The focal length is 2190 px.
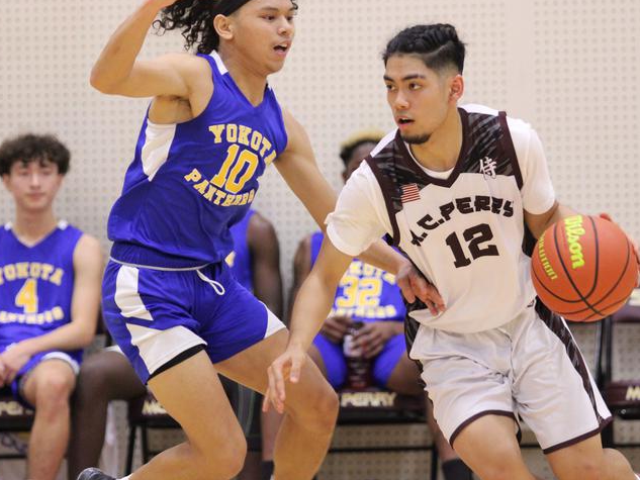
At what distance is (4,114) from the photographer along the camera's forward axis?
13.5 meters

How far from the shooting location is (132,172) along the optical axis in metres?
8.24

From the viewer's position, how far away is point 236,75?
8354 mm

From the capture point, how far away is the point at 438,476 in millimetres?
13118

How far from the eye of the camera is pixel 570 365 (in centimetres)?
793

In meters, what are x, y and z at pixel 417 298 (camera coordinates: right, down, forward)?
(0.36, 0.22, 8.10)

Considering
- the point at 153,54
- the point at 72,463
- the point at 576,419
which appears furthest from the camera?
the point at 153,54

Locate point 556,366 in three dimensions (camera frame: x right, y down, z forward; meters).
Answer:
(0.85, 0.45, 7.87)

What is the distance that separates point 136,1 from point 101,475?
206 inches

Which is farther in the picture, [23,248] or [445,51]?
[23,248]

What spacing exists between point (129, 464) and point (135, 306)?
4.22 m

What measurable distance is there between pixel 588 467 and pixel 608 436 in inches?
152

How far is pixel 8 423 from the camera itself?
1149 centimetres

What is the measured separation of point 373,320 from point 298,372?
4.78 m

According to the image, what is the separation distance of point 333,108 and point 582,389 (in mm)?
5623

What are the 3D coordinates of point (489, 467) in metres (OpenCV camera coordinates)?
(0.57, 0.77, 7.39)

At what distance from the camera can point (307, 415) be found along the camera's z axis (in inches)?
325

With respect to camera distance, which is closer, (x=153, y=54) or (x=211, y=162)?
(x=211, y=162)

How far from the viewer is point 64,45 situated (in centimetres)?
1348

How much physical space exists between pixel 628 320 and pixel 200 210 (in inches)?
188

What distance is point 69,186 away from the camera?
529 inches

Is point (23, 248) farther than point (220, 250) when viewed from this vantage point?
Yes

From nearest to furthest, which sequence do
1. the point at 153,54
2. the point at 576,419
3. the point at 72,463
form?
1. the point at 576,419
2. the point at 72,463
3. the point at 153,54
